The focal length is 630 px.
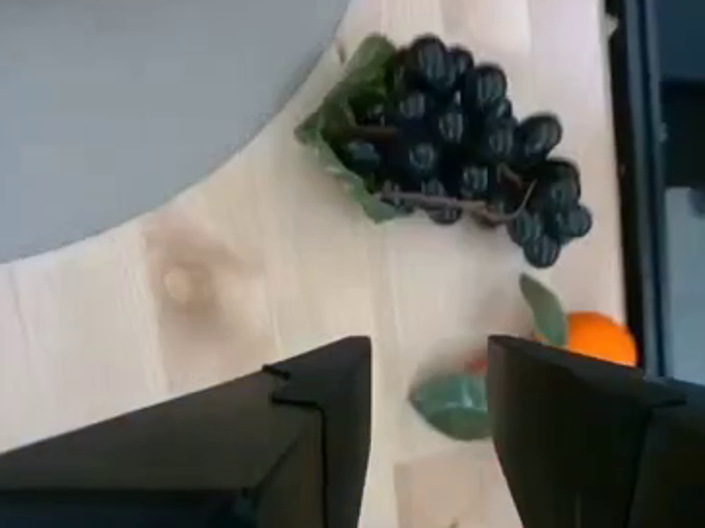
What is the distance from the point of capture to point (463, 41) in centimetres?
31.9

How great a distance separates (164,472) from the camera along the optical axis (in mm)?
41

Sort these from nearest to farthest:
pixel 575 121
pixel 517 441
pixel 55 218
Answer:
pixel 517 441 → pixel 55 218 → pixel 575 121

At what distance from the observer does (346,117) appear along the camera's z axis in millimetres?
268

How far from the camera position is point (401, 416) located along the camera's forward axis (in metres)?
0.32

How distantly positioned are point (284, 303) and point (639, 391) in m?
0.23

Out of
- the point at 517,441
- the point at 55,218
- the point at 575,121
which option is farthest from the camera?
the point at 575,121

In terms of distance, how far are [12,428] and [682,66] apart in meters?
0.38

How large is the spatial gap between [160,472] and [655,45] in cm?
37.2

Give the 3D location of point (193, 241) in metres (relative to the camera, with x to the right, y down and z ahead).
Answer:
(-0.069, -0.010, 0.274)

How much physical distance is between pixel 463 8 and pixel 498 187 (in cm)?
10.8

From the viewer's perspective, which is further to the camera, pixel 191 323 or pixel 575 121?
pixel 575 121

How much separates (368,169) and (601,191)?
0.536ft

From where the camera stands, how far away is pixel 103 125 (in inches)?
10.11

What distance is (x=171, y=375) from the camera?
27.3 centimetres

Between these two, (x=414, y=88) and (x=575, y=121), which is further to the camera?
(x=575, y=121)

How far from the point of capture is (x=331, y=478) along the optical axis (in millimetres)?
66

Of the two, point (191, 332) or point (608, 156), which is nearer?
point (191, 332)

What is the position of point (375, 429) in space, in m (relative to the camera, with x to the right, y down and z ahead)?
(0.012, 0.081, 0.310)

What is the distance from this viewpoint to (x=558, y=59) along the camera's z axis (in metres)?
0.34

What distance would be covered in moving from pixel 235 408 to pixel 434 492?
11.32 inches

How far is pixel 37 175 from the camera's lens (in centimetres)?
24.9

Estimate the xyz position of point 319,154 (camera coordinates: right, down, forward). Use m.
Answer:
(-0.014, -0.047, 0.269)
